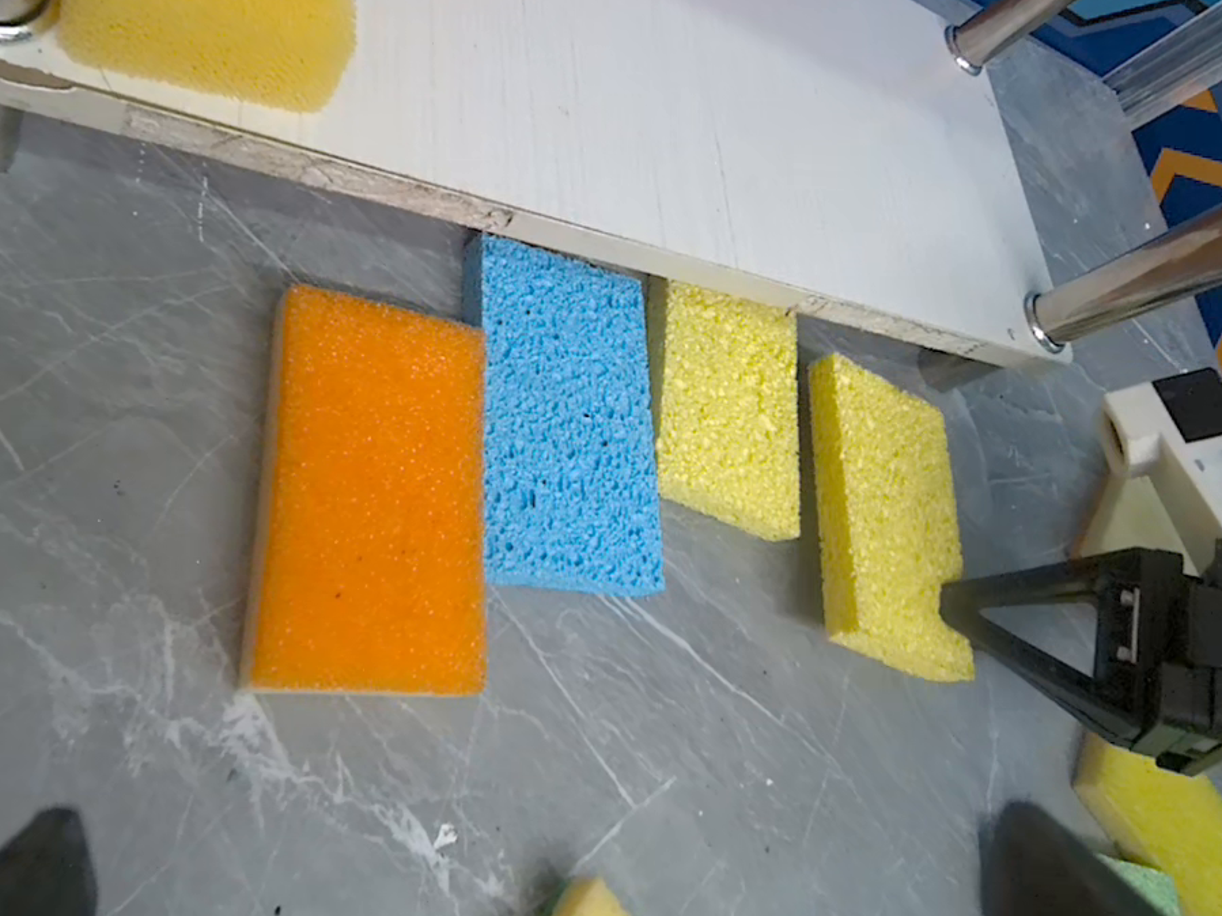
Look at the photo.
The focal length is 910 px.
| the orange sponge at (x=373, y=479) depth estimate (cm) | 28.2 |
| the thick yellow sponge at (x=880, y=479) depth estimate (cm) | 40.1 |
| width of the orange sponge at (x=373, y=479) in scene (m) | 0.069 |
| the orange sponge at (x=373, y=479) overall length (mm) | 112 |
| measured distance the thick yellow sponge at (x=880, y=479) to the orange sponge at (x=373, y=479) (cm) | 23.4 |
